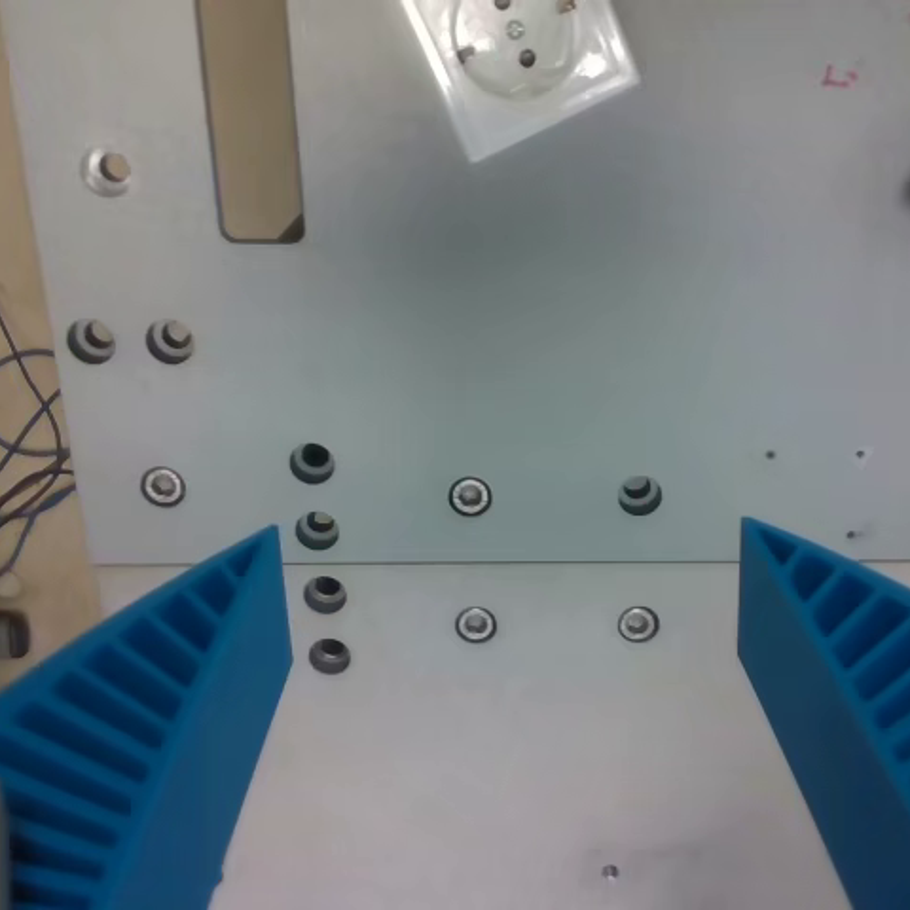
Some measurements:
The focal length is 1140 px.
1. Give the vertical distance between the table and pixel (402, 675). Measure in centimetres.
0.0 centimetres
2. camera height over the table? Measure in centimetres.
43.0 centimetres
